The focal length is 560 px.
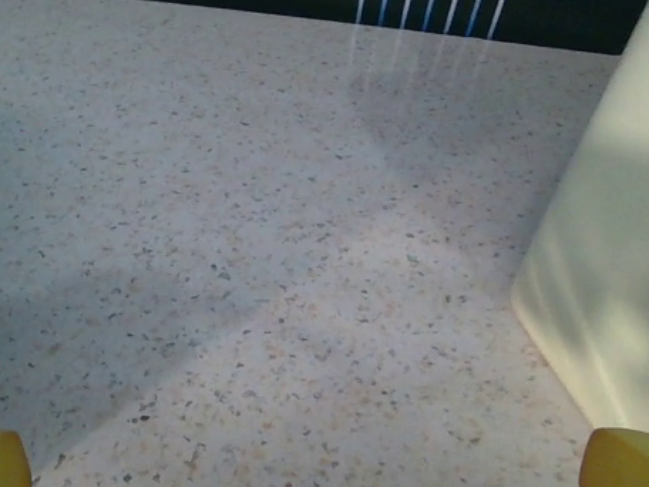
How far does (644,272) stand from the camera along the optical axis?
7.05 inches

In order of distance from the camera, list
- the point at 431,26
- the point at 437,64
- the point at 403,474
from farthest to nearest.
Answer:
the point at 431,26, the point at 437,64, the point at 403,474

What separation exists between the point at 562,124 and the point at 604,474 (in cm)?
32.3

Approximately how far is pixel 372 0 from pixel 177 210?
0.939 ft

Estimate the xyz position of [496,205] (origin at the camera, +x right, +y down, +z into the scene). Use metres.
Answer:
(0.089, -0.020, 0.295)

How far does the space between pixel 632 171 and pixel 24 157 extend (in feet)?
0.85

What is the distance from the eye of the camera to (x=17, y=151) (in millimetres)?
270

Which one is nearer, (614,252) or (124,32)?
(614,252)

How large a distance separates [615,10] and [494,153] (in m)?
0.23

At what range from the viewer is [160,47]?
370 mm

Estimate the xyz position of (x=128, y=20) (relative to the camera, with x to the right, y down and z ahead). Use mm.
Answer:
(-140, -159, 393)

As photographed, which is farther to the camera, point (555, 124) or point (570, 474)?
point (555, 124)

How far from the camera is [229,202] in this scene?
0.870ft

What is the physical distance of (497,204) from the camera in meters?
0.29

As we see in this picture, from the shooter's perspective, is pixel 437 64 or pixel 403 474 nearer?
pixel 403 474

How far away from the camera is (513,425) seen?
20.0cm

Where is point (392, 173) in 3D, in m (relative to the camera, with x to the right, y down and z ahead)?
(0.036, -0.038, 0.302)

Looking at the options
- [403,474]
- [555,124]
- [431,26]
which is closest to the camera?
[403,474]

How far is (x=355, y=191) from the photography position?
0.29 m

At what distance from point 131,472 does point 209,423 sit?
2.8 centimetres

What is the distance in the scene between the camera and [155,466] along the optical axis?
16.9cm

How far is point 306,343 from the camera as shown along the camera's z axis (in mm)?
212

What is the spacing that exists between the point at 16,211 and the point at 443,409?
0.649 ft
